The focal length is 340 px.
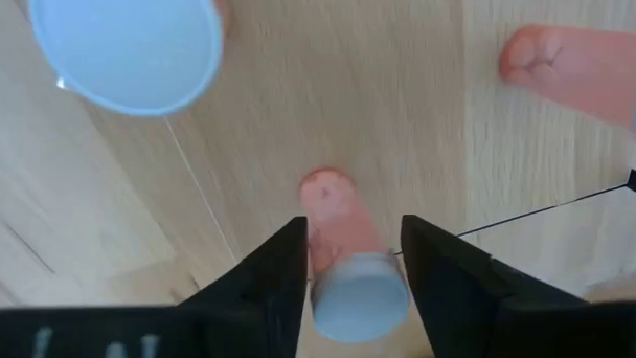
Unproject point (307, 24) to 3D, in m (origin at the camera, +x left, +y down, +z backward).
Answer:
(0.004, -0.050, -0.109)

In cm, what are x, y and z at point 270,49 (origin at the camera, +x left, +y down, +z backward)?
(1.6, -4.2, -11.1)

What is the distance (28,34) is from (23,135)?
0.153 feet

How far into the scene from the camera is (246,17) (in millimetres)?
105

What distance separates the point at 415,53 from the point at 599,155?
0.11 meters

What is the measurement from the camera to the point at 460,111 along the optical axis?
0.432 feet

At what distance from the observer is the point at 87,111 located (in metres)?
0.15

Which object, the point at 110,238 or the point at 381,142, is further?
the point at 110,238

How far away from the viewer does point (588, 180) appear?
15.9 centimetres

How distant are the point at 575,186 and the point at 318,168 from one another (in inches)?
4.98

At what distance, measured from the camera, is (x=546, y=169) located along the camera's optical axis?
0.15 meters

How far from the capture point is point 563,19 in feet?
0.40

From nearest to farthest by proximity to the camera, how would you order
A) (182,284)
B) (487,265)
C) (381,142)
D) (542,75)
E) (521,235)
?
(487,265) → (542,75) → (381,142) → (182,284) → (521,235)

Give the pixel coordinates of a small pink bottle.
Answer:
[340,224]

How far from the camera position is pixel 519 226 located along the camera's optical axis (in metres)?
0.23

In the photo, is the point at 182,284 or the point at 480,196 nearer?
the point at 480,196

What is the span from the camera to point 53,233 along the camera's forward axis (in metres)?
0.18

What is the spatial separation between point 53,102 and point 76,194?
0.05 metres
